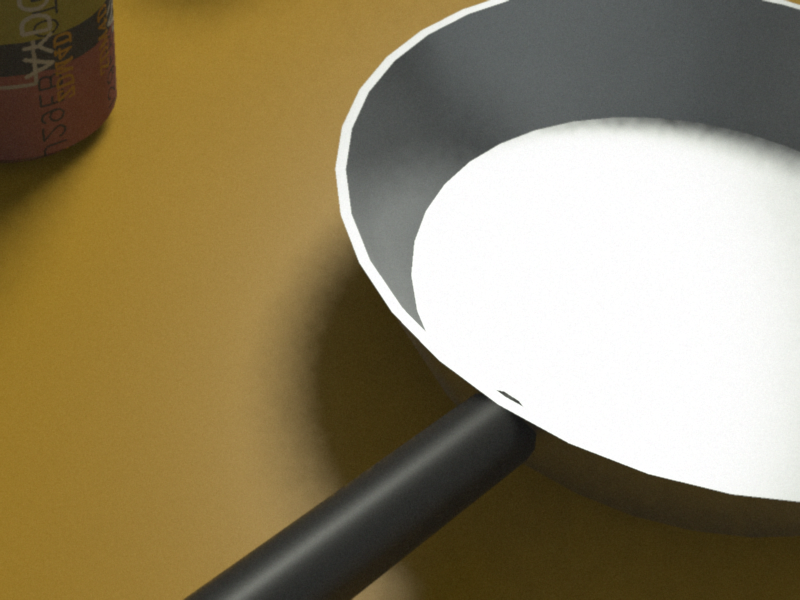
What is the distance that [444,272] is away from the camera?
48.0cm

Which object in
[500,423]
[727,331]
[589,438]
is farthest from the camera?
[727,331]

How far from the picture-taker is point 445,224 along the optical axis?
0.497 metres

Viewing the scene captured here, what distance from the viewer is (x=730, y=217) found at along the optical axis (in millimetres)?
514

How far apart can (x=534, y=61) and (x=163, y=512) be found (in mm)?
222

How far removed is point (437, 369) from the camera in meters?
0.416

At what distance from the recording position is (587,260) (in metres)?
0.491

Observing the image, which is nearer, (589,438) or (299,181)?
(589,438)

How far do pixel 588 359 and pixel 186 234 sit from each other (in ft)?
0.447

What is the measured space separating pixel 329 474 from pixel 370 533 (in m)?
0.083

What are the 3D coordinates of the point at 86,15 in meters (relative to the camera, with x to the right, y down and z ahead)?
(-0.100, -0.091, 0.480)

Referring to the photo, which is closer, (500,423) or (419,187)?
(500,423)

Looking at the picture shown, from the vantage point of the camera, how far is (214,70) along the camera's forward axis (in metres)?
0.555

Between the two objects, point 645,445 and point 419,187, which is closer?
point 645,445

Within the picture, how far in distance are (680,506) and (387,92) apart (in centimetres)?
17.1

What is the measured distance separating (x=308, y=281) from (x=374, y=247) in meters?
0.040

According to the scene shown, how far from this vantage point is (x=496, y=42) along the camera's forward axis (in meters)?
0.525

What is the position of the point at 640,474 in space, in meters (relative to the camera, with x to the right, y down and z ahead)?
(0.060, 0.044, 0.377)

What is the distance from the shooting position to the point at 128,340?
0.451 m

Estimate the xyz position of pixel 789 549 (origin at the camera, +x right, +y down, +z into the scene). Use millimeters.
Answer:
(108, 69, 417)

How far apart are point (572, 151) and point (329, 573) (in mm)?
246

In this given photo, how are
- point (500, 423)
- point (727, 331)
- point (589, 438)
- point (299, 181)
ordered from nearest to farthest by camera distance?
point (500, 423) < point (589, 438) < point (727, 331) < point (299, 181)

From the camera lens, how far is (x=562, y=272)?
486 millimetres
